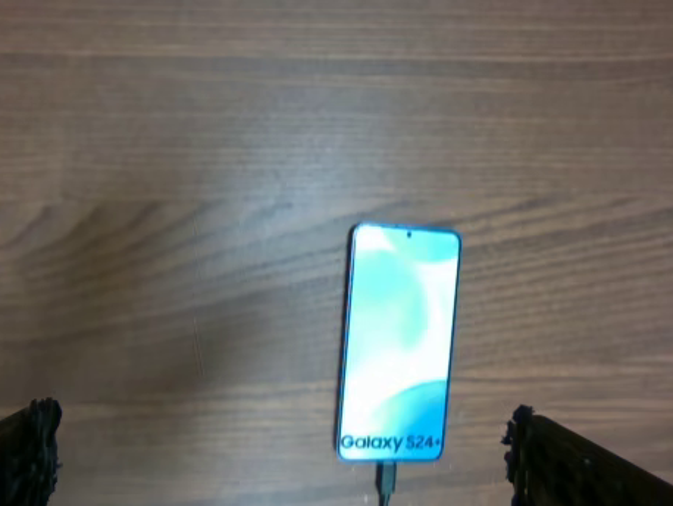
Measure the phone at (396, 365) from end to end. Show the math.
Real size ≈ 15.7 cm
Opposite edges: (390, 461), (407, 226)
Apparent size = √((407 - 390)² + (461 - 226)²) = 236 px
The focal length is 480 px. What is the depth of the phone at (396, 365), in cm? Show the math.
Distance from the camera = focal length × real size / apparent size = 480 × 15.7 / 236 = 31.9 cm
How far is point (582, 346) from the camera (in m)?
0.35
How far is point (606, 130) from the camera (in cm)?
34.0
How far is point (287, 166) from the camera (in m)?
0.31
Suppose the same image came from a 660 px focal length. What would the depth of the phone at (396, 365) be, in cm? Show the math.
Distance from the camera = focal length × real size / apparent size = 660 × 15.7 / 236 = 43.9 cm
